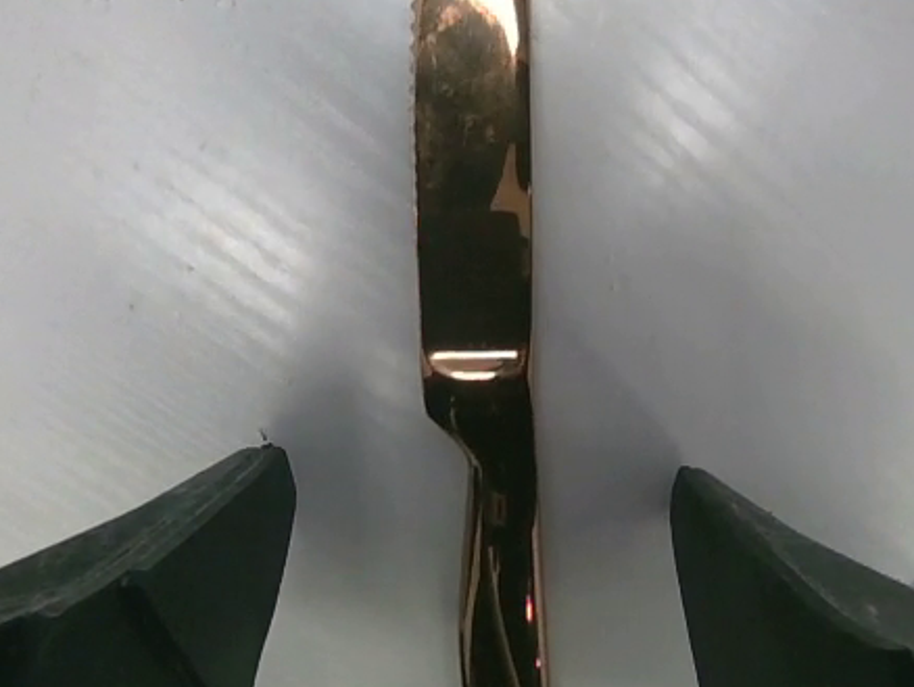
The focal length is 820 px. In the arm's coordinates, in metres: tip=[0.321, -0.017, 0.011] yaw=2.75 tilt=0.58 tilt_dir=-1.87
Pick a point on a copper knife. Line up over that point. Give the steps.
Copper knife: at (470, 5)
Where the gripper would land: (480, 478)
Offset right in the image: about -0.001 m
Offset up in the image: about 0.079 m
Image right, in the arm's axes = (cos(yaw), sin(yaw)) = (cos(2.75), sin(2.75)) = (-0.924, 0.382)
Image up, in the arm's axes = (-sin(yaw), cos(yaw)) = (-0.382, -0.924)
Move = offset right * image right + offset up * image up = -0.001 * (-0.924, 0.382) + 0.079 * (-0.382, -0.924) = (-0.029, -0.073) m
Target = tip + move = (0.321, -0.017) + (-0.029, -0.073) = (0.292, -0.090) m
Length of the move = sqrt((-0.029)^2 + (-0.073)^2) = 0.079 m
Lined up already (within 0.02 m)? 0.079 >= 0.02, so no
